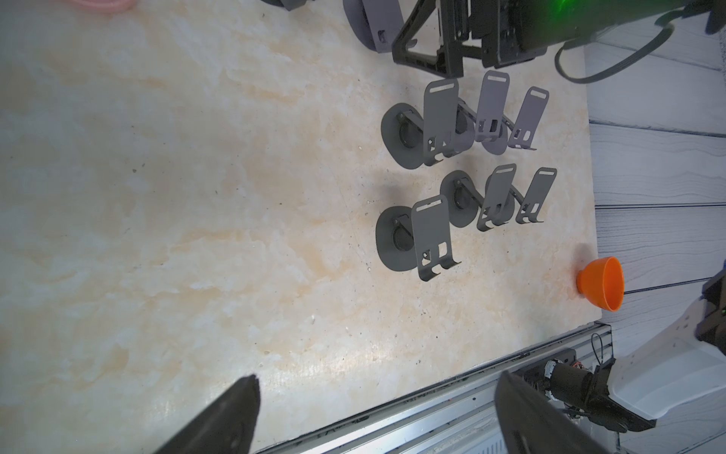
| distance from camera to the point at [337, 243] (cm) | 29.6 |
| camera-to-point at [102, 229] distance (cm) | 19.9 |
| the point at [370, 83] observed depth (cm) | 32.8 |
